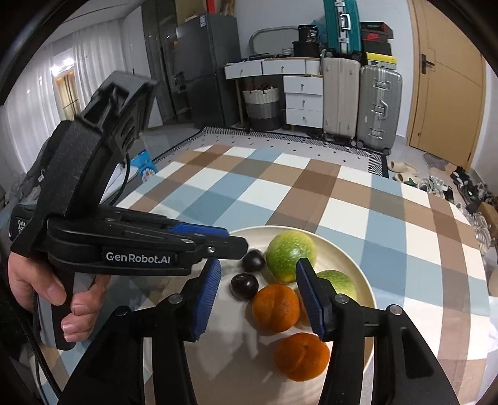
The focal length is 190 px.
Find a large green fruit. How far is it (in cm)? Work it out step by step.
Position in the image: (288, 246)
Opposite edges: (270, 270), (310, 238)
Size in the image = sqrt((310 - 270)^2 + (270 - 238)^2) = 51 px
Actual size: about 4.7 cm
Depth = focal length * actual size / size in the image = 190 * 4.7 / 51 = 17.5 cm
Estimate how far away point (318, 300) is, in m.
0.077
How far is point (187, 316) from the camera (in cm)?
6.9
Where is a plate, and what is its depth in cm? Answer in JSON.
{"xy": [232, 369], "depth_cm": 12.4}
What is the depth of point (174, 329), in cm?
5.8
